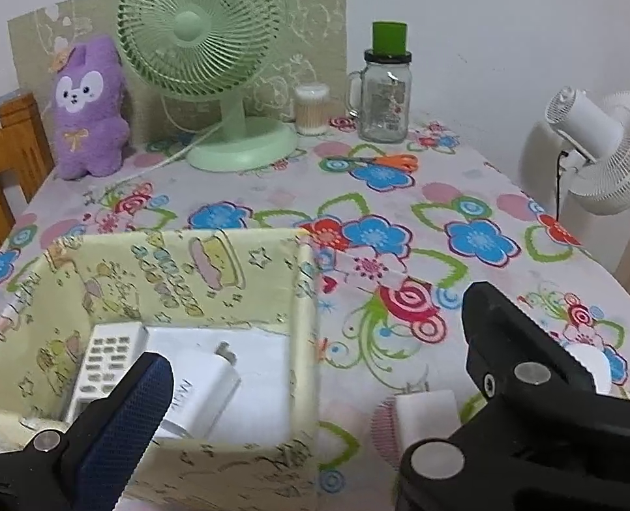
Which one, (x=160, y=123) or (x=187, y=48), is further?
(x=160, y=123)

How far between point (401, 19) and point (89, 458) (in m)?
0.736

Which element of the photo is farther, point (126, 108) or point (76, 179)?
point (126, 108)

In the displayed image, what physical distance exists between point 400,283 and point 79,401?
27.8 cm

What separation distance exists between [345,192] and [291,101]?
281mm

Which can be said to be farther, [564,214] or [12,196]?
[564,214]

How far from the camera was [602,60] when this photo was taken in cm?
69.8

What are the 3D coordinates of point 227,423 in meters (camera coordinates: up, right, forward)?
(-0.111, -0.058, 0.243)

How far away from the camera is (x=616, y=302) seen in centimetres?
31.2

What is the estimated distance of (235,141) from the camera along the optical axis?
566 mm

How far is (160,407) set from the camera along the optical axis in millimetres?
101

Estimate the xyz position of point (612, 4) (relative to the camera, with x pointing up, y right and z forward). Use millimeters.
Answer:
(587, 693, 604)

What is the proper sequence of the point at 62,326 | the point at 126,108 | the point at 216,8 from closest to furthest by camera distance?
1. the point at 62,326
2. the point at 216,8
3. the point at 126,108

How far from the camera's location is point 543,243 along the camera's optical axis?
1.284ft

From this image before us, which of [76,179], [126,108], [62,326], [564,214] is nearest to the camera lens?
[62,326]

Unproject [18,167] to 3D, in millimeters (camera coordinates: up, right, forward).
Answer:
(152, -536, 563)

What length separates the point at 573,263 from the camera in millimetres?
361

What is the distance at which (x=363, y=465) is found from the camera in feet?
0.739

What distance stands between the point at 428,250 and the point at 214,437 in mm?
264

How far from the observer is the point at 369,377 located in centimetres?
27.9

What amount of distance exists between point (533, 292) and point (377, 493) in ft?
0.768

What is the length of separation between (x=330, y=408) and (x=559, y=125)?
27.49 inches

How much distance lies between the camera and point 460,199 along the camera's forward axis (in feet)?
1.517
